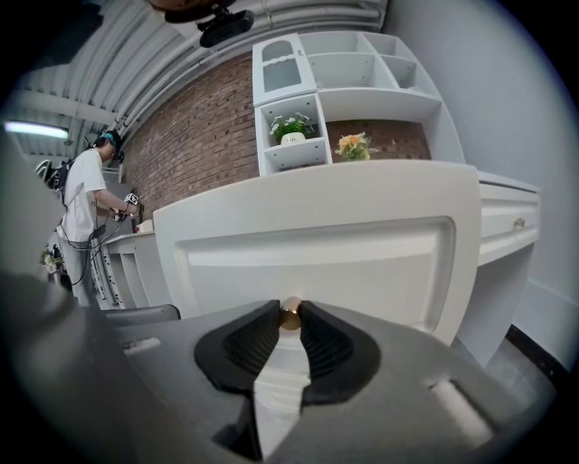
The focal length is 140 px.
### Find which of the spot at <299, 115> and the spot at <204, 240> lies farther from the camera.
spot at <299, 115>

### The spot at <183, 178>: less than 2000 mm from camera? Return a boolean.
True

### How far away does the spot at <293, 214> sit from the point where this was shot (mm)? Leave out the unit.
105

### Relative to the camera, is the spot at <334, 283> farther off than the spot at <175, 197>? Return a boolean.
False

### Work out how far the spot at <189, 299> is from the camera's viewpoint. Use mm. Leave out the unit.
137

